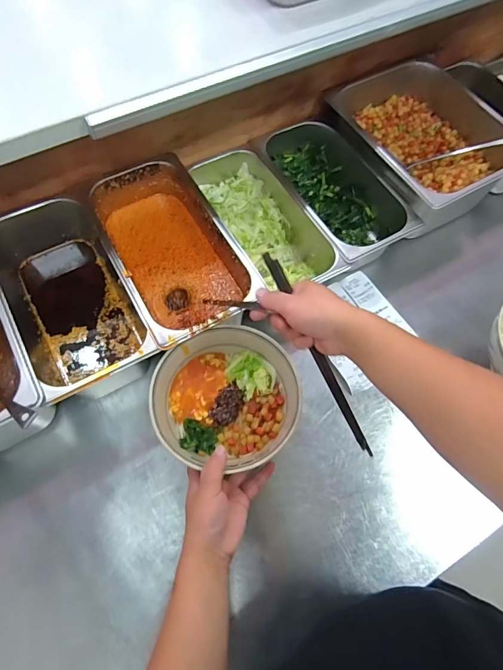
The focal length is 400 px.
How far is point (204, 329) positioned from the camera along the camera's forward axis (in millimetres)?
544

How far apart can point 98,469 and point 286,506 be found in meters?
0.287

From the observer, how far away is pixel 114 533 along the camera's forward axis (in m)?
0.560

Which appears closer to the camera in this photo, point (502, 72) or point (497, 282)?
point (497, 282)

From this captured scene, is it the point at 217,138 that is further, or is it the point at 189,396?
the point at 217,138

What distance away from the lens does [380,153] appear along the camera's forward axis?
0.690 m

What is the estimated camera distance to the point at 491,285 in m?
0.797

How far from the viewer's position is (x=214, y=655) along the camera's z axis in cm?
37.2

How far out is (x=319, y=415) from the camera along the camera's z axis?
0.643 metres

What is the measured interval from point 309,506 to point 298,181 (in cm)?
60.9

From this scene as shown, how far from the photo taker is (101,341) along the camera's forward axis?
63.0cm

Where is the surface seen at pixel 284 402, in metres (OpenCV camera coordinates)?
(0.046, 0.097, 0.571)

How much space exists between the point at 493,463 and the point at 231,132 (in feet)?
2.177

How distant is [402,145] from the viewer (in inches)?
32.40

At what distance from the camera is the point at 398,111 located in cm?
82.2

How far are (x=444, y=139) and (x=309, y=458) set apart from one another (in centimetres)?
68.5

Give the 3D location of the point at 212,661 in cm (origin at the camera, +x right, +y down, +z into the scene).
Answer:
(-3.5, 29.9, 36.7)

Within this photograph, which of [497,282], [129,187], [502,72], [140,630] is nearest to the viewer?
[140,630]

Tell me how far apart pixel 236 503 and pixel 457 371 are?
0.310m

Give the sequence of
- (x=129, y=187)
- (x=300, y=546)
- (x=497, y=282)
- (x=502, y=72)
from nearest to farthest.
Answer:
(x=300, y=546), (x=129, y=187), (x=497, y=282), (x=502, y=72)

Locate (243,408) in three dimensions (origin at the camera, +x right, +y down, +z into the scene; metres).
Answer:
(-0.012, 0.105, 0.572)

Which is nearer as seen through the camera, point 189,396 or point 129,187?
point 189,396

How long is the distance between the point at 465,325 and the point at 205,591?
592mm
